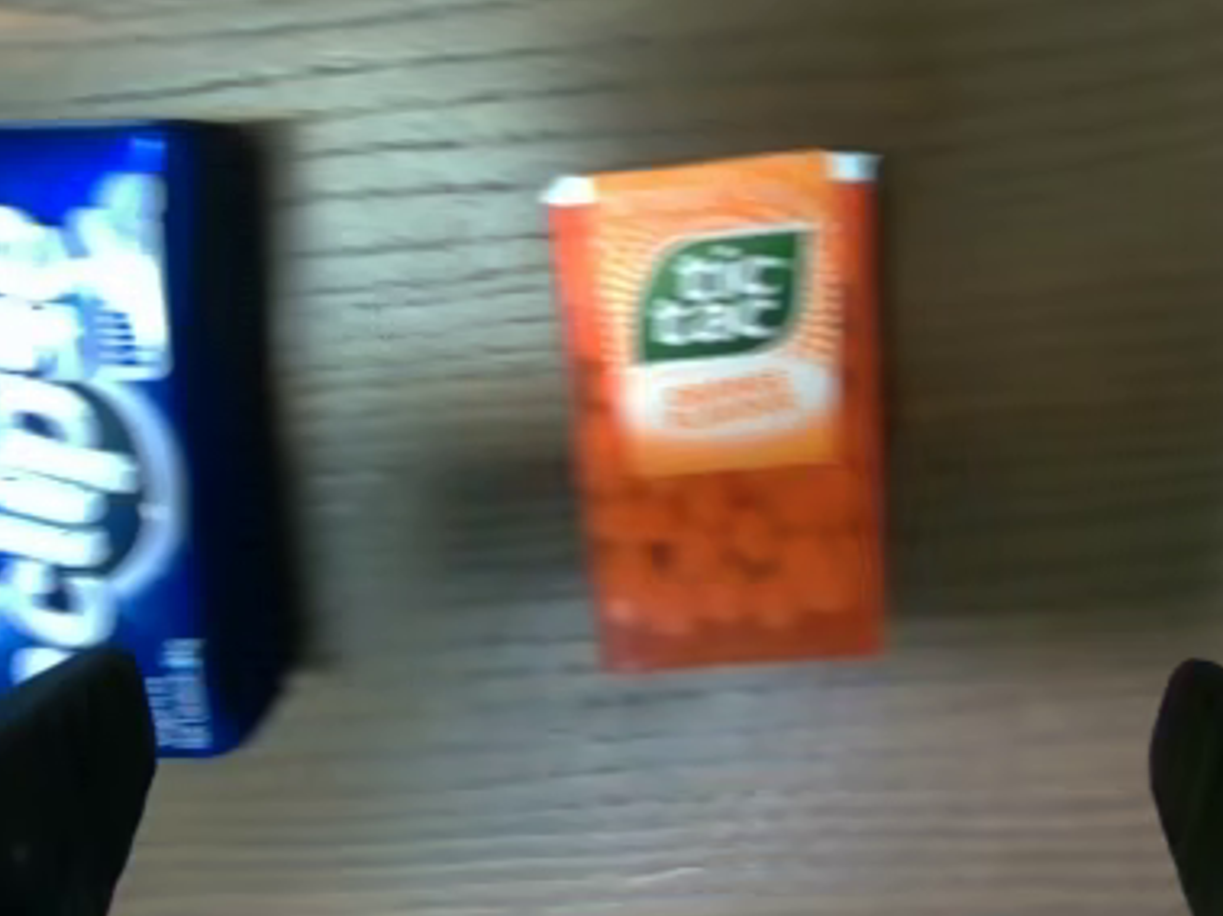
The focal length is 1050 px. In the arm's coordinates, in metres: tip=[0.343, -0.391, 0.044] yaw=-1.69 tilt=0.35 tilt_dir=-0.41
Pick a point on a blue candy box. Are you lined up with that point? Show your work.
Blue candy box: at (72, 469)
Spot straight below the gripper: (619, 586)
Error right in the image ≈ -0.064 m
Error up in the image ≈ 0.018 m
Image right, in the arm's axes = (cos(yaw), sin(yaw)) = (cos(-1.69), sin(-1.69)) = (-0.119, -0.993)
Image up, in the arm's axes = (-sin(yaw), cos(yaw)) = (0.993, -0.119)
Move = error right × image right + error up × image up = -0.064 × (-0.119, -0.993) + 0.018 × (0.993, -0.119) = (0.025, 0.061) m
New position = tip + move = (0.343, -0.391) + (0.025, 0.061) = (0.368, -0.330) m
Length of the move = √(0.025² + 0.061²) = 0.066 m
Lined up (within 0.02 m)? 0.066 ≥ 0.02, so no
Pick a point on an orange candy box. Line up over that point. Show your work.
Orange candy box: at (724, 453)
Spot straight below the gripper: (619, 586)
Error right in the image ≈ 0.013 m
Error up in the image ≈ 0.018 m
Image right, in the arm's axes = (cos(yaw), sin(yaw)) = (cos(-1.69), sin(-1.69)) = (-0.119, -0.993)
Image up, in the arm's axes = (-sin(yaw), cos(yaw)) = (0.993, -0.119)
Move = error right × image right + error up × image up = 0.013 × (-0.119, -0.993) + 0.018 × (0.993, -0.119) = (0.016, -0.015) m
New position = tip + move = (0.343, -0.391) + (0.016, -0.015) = (0.359, -0.406) m
Length of the move = √(0.016² + (-0.015)²) = 0.022 m
Already lined up (within 0.02 m)? 0.022 ≥ 0.02, so no
